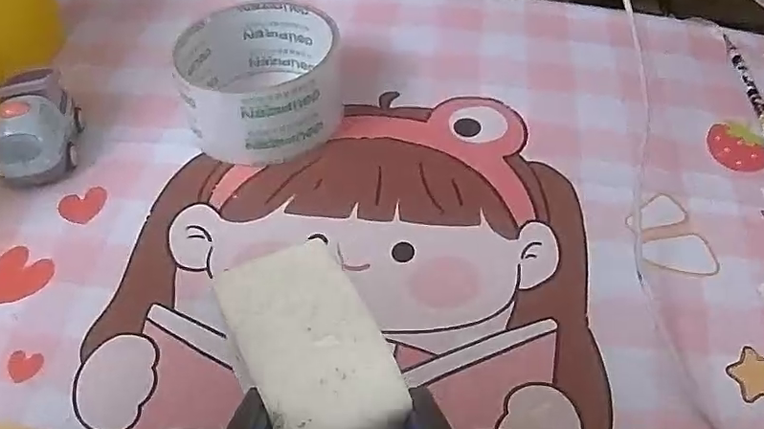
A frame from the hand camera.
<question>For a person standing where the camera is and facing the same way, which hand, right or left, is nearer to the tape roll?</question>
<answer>left</answer>
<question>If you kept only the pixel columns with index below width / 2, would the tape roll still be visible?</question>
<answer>yes</answer>
